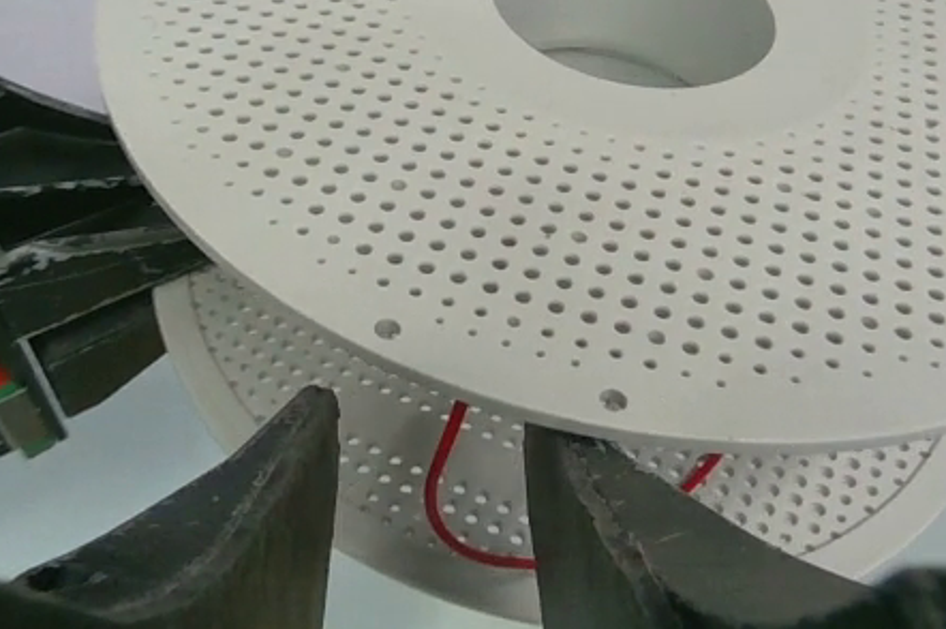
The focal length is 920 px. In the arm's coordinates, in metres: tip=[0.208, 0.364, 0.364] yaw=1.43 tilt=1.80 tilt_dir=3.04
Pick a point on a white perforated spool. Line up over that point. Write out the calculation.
White perforated spool: pixel (807, 253)
Going straight down, the gripper lands at: (430, 404)
Offset right in the picture ~ 0.050 m
Offset up in the picture ~ 0.004 m
Picture right, in the arm's axes = (cos(yaw), sin(yaw)) = (cos(1.43), sin(1.43)) = (0.140, 0.990)
Picture up, in the arm's axes = (-sin(yaw), cos(yaw)) = (-0.990, 0.140)
Move = offset right * picture right + offset up * picture up = 0.050 * (0.140, 0.990) + 0.004 * (-0.990, 0.140) = (0.003, 0.050) m
Goal = tip + move = (0.208, 0.364) + (0.003, 0.050) = (0.211, 0.414) m
Length of the move = sqrt(0.003**2 + 0.050**2) = 0.050 m
Already lined up (within 0.02 m)? 0.050 >= 0.02, so no
